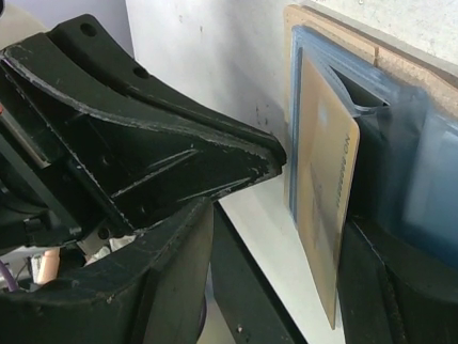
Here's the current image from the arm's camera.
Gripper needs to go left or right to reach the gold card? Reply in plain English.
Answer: The gold card lies to the gripper's right.
